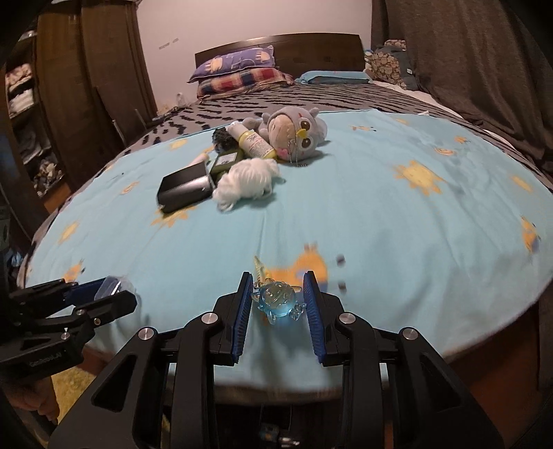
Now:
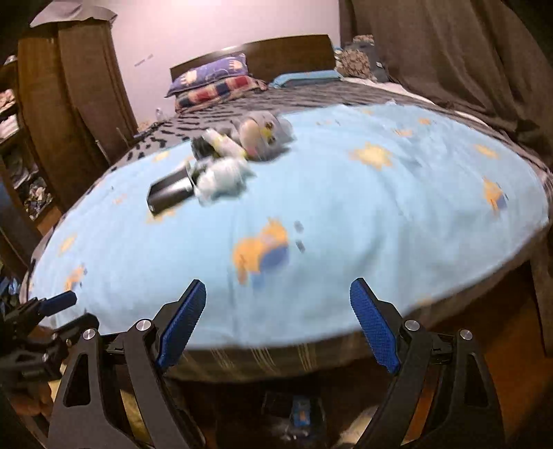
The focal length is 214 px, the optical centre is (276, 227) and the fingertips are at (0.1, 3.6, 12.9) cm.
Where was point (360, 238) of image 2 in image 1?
[407, 281]
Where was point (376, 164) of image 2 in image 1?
[423, 189]
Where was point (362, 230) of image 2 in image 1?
[409, 271]
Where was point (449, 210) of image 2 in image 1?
[494, 253]
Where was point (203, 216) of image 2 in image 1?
[221, 225]
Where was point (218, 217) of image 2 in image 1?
[240, 229]
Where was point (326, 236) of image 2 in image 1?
[371, 274]
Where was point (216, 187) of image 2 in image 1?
[239, 192]
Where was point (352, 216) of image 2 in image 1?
[400, 252]
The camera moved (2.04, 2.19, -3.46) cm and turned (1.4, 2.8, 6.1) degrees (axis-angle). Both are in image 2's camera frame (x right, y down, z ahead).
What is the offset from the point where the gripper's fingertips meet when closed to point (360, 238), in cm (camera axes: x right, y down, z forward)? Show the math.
Same point in image 1: (407, 281)
Lens distortion: too large to triangulate
Depth by eye ≈ 15.9 cm
Right of the camera ≈ 6.7 cm
Down from the camera ≈ 0.9 cm
Offset = (right, down, depth) − fingertips = (6.7, 0.9, 15.9) − (0.1, 3.6, 12.9) = (6.6, -2.7, 3.0) cm
Between the fingers? no
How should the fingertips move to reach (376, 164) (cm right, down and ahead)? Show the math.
Same point in image 1: (423, 189)
Lens distortion: too large to triangulate
Depth by eye ≈ 21.9 cm
Right of the camera ≈ 11.5 cm
Down from the camera ≈ -7.2 cm
Offset = (right, down, depth) − fingertips = (11.5, -7.2, 21.9) − (0.1, 3.6, 12.9) = (11.4, -10.8, 9.0) cm
Between the fingers? no
